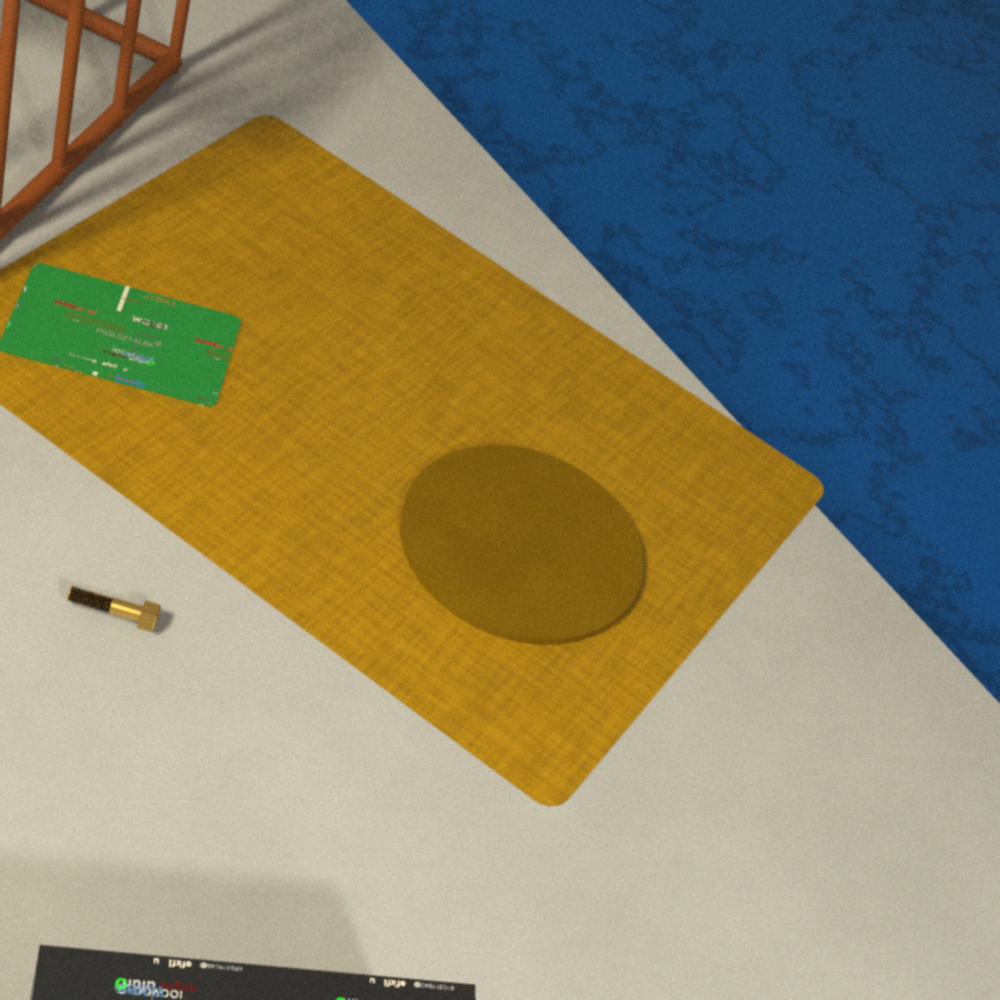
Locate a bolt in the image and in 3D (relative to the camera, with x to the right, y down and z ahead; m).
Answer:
[118,607], at (-0.132, 0.037, 0.647)

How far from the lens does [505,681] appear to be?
679mm

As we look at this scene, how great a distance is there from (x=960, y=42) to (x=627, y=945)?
2.26 metres

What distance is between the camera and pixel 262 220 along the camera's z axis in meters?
0.81

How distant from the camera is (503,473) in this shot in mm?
743

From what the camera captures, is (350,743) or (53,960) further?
(350,743)

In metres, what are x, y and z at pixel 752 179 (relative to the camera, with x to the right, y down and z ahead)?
(0.309, -0.392, 2.289)

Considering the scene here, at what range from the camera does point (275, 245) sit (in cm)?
80.3

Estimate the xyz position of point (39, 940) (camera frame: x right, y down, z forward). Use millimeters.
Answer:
(-139, 133, 566)

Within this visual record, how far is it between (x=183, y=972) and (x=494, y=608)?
233 millimetres

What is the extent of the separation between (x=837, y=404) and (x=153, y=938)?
61.65 inches

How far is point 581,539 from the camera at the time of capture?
73.1cm

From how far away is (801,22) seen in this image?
2568 millimetres

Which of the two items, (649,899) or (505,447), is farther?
(505,447)

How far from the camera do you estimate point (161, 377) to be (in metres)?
0.73

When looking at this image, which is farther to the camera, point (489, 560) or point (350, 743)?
point (489, 560)

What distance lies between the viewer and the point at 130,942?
0.57 meters

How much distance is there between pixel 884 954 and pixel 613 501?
207 mm
